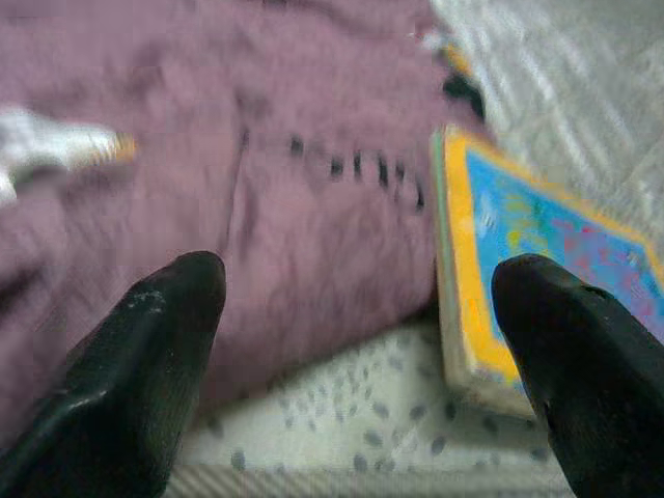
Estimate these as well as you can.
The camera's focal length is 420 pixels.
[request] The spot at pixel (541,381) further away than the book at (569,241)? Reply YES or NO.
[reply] NO
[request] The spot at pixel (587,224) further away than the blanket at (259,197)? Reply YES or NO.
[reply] YES
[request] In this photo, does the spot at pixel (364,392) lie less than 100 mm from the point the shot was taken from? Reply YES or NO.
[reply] NO
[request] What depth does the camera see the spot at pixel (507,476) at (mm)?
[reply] 169 mm
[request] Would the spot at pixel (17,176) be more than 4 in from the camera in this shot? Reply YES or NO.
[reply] YES
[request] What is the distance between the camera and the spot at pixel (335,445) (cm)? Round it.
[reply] 16 cm
